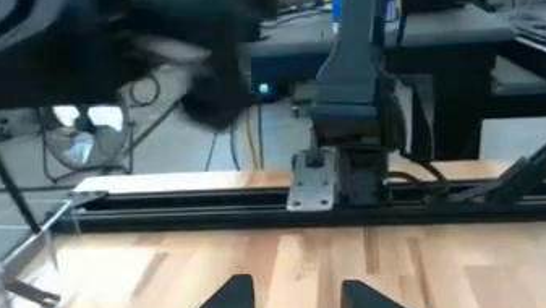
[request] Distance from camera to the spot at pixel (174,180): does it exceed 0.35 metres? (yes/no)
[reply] Yes
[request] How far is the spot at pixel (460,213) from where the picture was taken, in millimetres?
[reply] Depth: 547 millimetres.
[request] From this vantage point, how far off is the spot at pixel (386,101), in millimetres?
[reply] Maybe 541 millimetres.
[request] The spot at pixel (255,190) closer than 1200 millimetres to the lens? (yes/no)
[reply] Yes
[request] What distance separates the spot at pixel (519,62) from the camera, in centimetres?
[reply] Roughly 89 centimetres from the viewpoint.
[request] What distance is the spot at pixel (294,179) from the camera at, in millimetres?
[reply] 628 millimetres from the camera.
